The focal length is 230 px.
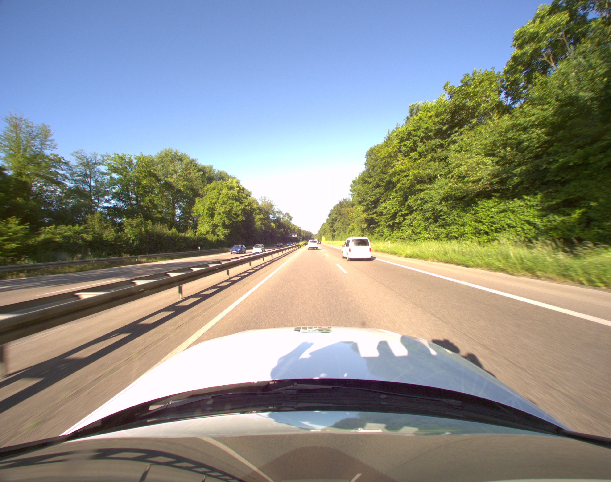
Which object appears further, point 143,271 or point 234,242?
point 234,242

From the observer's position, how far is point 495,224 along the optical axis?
13.8m

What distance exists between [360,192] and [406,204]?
9.08 m

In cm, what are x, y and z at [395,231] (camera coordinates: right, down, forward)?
(1196, -112, 3190)

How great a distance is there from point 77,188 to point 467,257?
55861mm

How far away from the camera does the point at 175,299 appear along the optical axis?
7.20 m

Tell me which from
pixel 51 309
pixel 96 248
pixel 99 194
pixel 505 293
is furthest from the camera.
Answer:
pixel 99 194

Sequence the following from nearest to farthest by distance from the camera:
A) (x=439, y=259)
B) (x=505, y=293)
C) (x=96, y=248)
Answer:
(x=505, y=293), (x=439, y=259), (x=96, y=248)

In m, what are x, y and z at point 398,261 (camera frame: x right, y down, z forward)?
(6.23, 1.52, 16.12)

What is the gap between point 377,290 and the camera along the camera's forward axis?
23.1ft

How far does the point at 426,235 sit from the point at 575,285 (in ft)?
52.1

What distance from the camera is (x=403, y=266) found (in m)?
13.1

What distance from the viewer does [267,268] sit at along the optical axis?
13292 mm

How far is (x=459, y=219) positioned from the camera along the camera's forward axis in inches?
681

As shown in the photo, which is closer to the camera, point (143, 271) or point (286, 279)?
point (286, 279)

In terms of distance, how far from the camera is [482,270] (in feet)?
35.8

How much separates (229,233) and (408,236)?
38.3 m

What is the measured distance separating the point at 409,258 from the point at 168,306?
57.9 feet

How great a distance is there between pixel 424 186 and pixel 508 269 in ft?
44.3

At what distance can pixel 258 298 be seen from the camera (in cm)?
630

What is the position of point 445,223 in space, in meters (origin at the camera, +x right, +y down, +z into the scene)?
(11.68, -1.35, 19.71)

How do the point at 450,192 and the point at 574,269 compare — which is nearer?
the point at 574,269

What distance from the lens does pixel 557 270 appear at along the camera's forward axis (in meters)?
7.86
